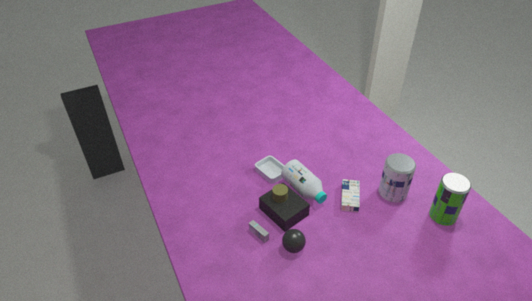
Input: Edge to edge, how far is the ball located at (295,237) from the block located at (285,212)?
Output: 2.2 cm
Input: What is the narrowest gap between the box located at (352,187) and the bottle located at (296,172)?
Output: 3.8 cm
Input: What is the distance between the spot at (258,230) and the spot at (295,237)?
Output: 9.6 cm
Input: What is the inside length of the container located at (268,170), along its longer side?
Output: 7.0 cm
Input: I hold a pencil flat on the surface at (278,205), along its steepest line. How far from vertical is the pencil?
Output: 89 degrees
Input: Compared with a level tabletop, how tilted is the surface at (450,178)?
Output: 0 degrees
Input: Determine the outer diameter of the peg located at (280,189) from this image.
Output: 3.8 cm
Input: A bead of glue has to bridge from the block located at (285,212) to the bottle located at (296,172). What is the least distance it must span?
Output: 1.4 cm
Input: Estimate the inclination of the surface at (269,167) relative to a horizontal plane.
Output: 0 degrees
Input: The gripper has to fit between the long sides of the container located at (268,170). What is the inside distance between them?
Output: 5.4 cm
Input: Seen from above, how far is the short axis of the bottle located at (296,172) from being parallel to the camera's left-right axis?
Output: 35 degrees
